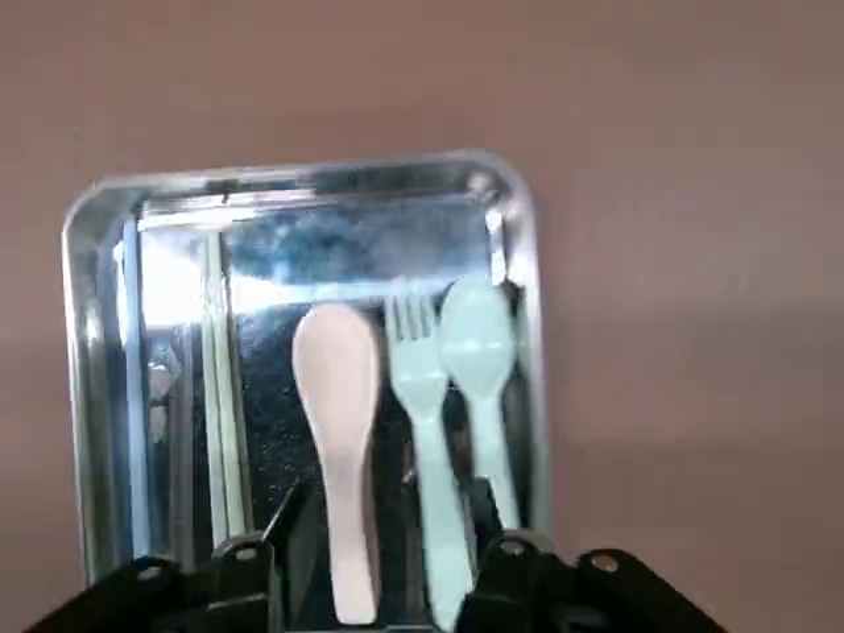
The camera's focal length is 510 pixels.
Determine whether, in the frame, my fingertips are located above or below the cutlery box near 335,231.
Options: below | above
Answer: below
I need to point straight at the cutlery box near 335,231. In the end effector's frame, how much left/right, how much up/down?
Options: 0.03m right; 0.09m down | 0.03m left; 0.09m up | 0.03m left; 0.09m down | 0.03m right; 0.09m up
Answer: 0.03m left; 0.09m up
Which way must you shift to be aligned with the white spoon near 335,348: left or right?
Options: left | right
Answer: left
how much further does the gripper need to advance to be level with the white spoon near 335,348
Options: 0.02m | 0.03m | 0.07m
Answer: 0.07m
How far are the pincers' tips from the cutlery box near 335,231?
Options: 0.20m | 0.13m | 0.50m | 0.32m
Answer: 0.13m
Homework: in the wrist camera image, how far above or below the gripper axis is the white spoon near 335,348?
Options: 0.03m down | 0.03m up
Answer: 0.03m up
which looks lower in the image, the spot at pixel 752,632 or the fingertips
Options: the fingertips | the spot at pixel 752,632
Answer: the spot at pixel 752,632
